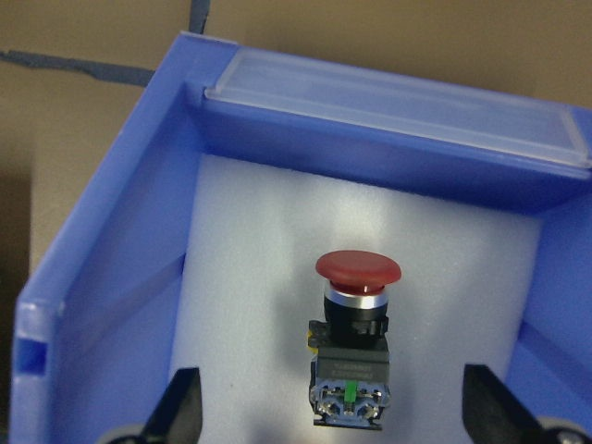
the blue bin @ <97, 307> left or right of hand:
Left.
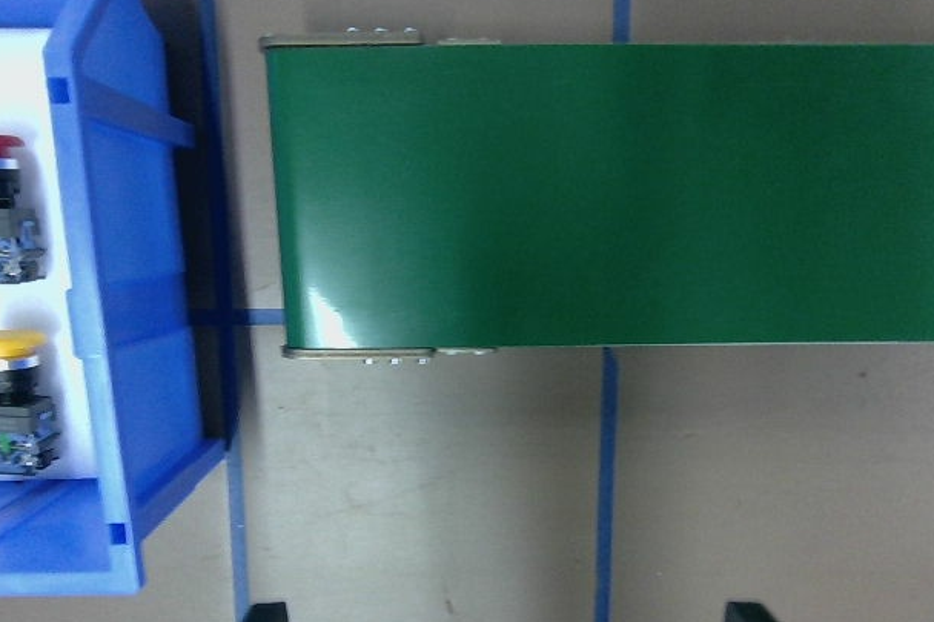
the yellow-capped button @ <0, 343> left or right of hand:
Left.
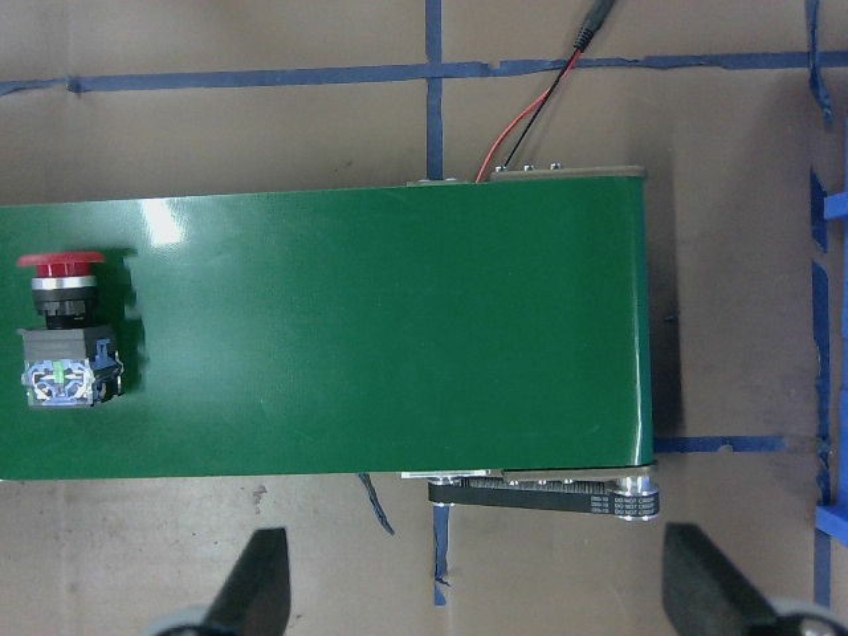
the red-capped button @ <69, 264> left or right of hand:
Left.
